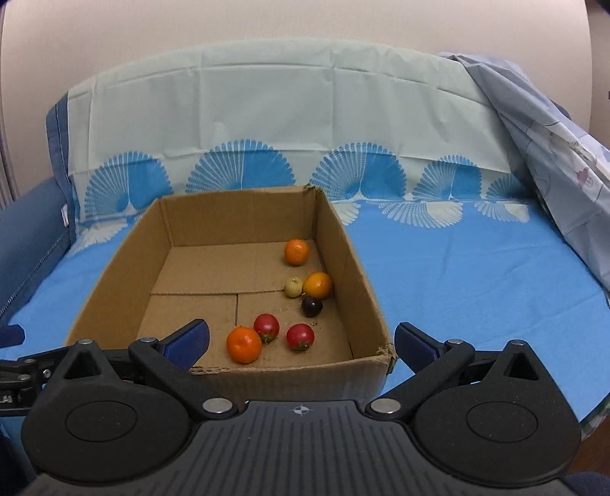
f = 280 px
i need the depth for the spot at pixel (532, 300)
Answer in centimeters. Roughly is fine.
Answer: 39 cm
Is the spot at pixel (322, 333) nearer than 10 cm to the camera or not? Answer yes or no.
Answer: No
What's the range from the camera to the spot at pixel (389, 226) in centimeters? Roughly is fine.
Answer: 62 cm
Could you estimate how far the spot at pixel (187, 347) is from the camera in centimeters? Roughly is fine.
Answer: 11 cm
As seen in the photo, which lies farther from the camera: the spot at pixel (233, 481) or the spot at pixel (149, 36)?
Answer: The spot at pixel (149, 36)
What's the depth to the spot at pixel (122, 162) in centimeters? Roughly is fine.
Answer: 59 cm
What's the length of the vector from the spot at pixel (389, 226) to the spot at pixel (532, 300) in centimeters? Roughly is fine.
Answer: 35 cm
